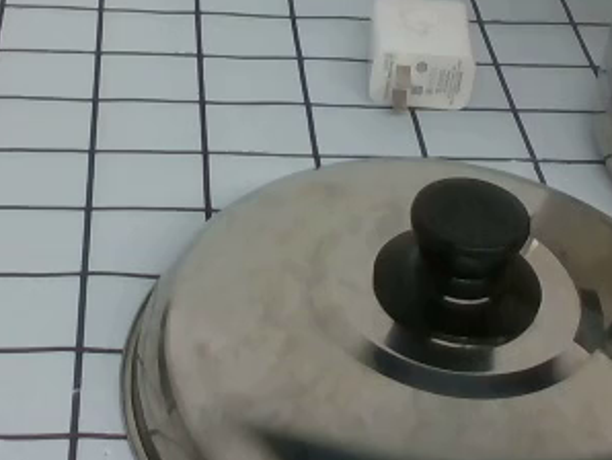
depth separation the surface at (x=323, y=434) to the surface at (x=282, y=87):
23 cm
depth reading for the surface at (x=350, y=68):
61 cm
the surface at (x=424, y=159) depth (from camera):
51 cm
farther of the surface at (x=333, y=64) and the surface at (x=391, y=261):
the surface at (x=333, y=64)
